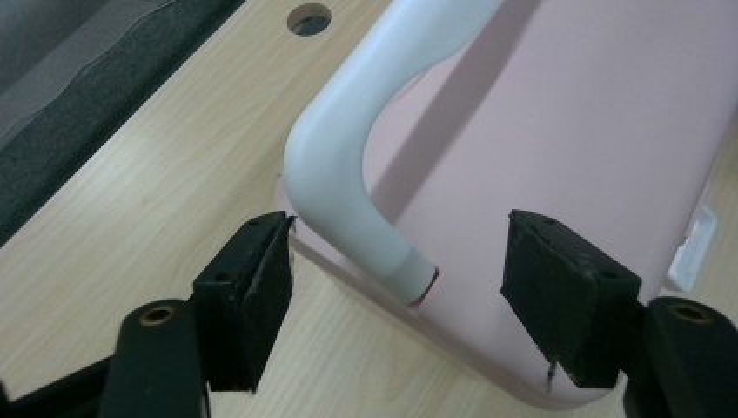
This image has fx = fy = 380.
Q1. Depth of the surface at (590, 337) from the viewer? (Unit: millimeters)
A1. approx. 70 millimeters

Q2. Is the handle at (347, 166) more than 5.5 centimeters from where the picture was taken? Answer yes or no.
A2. yes

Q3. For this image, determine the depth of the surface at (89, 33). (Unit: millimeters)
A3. approx. 1349 millimeters

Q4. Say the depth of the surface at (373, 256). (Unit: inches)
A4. approx. 4.8 inches

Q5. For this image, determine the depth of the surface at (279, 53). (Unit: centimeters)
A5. approx. 39.8 centimeters

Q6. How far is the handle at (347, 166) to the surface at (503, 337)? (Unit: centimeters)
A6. approx. 8.1 centimeters

